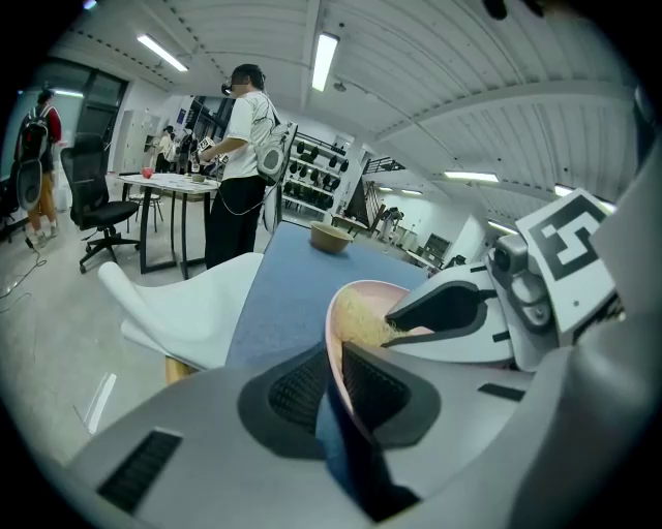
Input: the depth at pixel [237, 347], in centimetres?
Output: 10.1 cm.
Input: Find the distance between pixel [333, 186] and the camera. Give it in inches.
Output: That's 121.5 in.
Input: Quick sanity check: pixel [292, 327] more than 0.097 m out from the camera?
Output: Yes
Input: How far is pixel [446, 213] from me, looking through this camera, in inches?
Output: The depth is 148.6 in.
